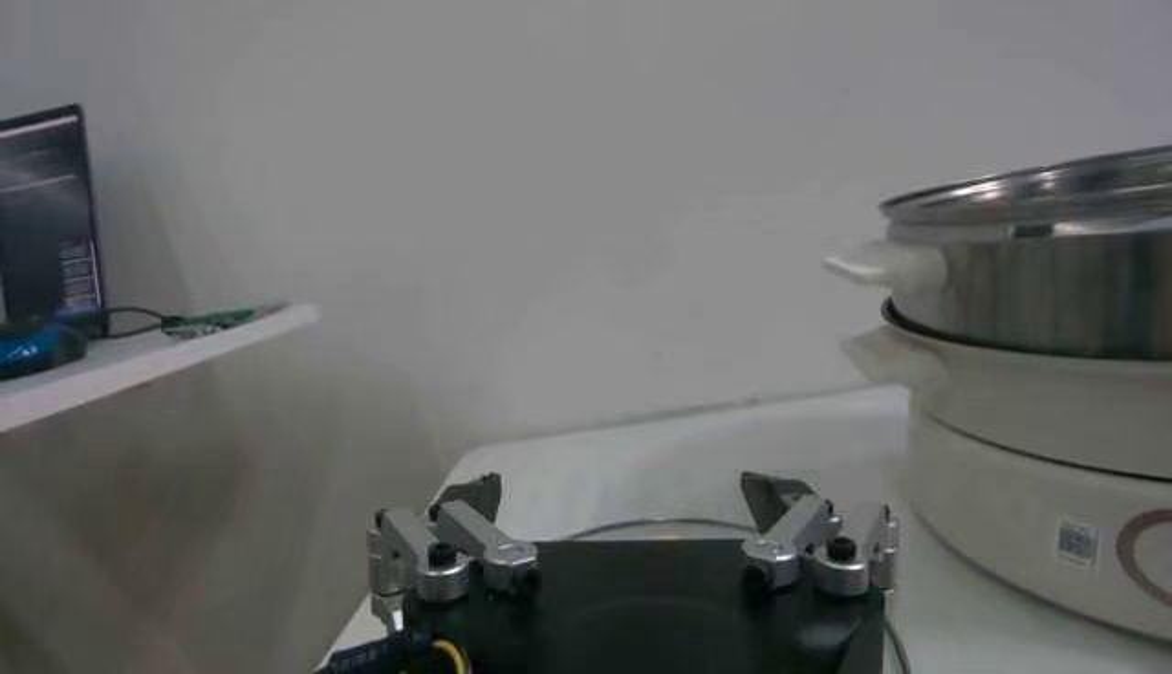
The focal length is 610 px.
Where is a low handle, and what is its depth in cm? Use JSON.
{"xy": [905, 268], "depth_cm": 33.1}
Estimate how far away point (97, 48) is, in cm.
70.4
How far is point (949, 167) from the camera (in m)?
0.627
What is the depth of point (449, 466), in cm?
76.6
